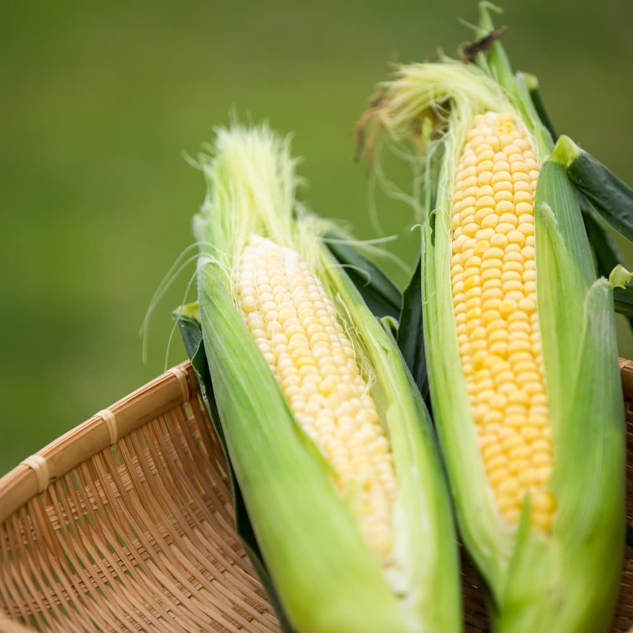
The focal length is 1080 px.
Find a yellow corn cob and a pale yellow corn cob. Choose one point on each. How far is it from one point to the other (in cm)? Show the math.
Yellow corn cob: at (516, 342), depth ≈ 40.5 cm
Pale yellow corn cob: at (501, 311), depth ≈ 41.7 cm
Offset across the image ≈ 1.2 cm
Depth offset = 41.7 - 40.5 = 1.2 cm
Straight-line distance = √(offset across the image² + depth offset²) = √(1.2² + 1.2²) = 1.7 cm
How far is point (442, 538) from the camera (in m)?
0.370
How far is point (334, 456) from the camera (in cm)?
39.3
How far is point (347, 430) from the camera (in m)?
0.402
